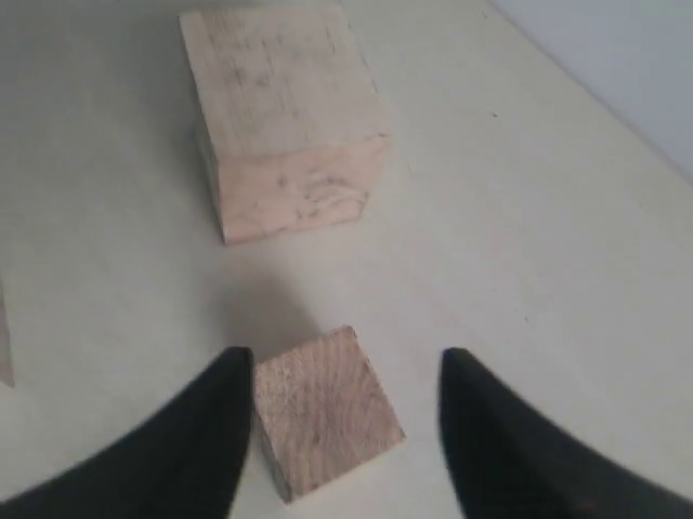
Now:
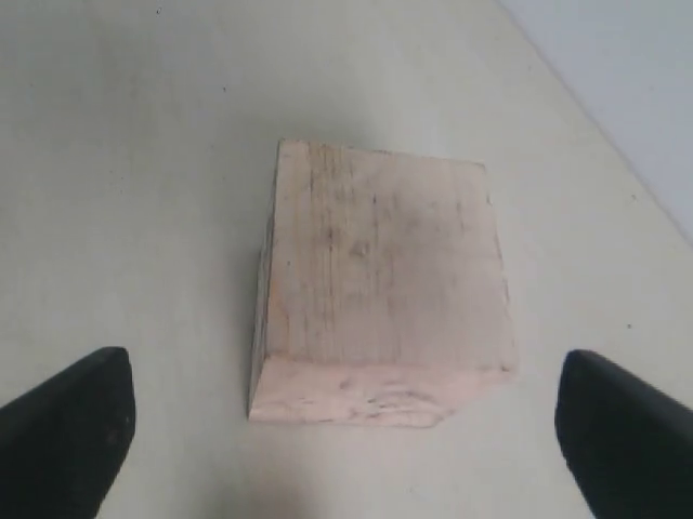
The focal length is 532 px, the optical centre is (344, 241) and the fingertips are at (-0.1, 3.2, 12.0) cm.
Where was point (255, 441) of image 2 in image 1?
[236, 259]
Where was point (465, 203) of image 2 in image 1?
[332, 32]
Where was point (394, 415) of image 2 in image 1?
[328, 210]
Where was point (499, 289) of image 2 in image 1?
[368, 85]
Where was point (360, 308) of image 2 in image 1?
[273, 120]
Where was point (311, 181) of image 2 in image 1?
[211, 38]
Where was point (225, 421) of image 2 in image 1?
[208, 250]
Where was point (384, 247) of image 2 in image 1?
[280, 74]
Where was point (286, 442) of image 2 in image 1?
[259, 254]
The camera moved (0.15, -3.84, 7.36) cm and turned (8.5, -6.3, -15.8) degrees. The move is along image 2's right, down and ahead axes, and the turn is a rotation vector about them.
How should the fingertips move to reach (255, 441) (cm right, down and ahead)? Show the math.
In image 1: (236, 259)
Lens distortion: small
Without the rotation = (236, 259) rotated by (-8.5, 6.3, 15.8) degrees = (283, 315)
Disparity in y = 315 - 441 = -126 px
Pixels from centre = 315 - 241 = 74 px
Depth = (focal length × move down - pixels from centre × move ahead) / disparity = (532 × (-3.84) - 74 × 7.36) / (-126) = (-2042.88 - 544.64) / (-126) = -2587.52 / (-126) = 20.5 cm
Right of the camera = (x - centre x) × depth / focal length = (255 - 344) × 20.5 / 532 = -3.4 cm
Down from the camera = (y - centre y) × depth / focal length = (441 - 241) × 20.5 / 532 = 7.7 cm
Offset = (right, down, depth) - fingertips = (-3.4, 7.7, 20.5) - (-0.1, 3.2, 12.0) = (-3.3, 4.5, 8.5) cm
Between the fingers? no
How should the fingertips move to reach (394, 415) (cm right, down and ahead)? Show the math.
In image 1: (328, 210)
Lens distortion: small
Without the rotation = (328, 210) rotated by (-8.5, 6.3, 15.8) degrees = (384, 293)
Disparity in y = 293 - 415 = -122 px
Pixels from centre = 293 - 241 = 52 px
Depth = (focal length × move down - pixels from centre × move ahead) / disparity = (532 × (-3.84) - 52 × 7.36) / (-122) = (-2042.88 - 382.72) / (-122) = -2425.6 / (-122) = 19.9 cm
Right of the camera = (x - centre x) × depth / focal length = (394 - 344) × 19.9 / 532 = 1.9 cm
Down from the camera = (y - centre y) × depth / focal length = (415 - 241) × 19.9 / 532 = 6.5 cm
Offset = (right, down, depth) - fingertips = (1.9, 6.5, 19.9) - (-0.1, 3.2, 12.0) = (2.0, 3.3, 7.9) cm
Between the fingers? no
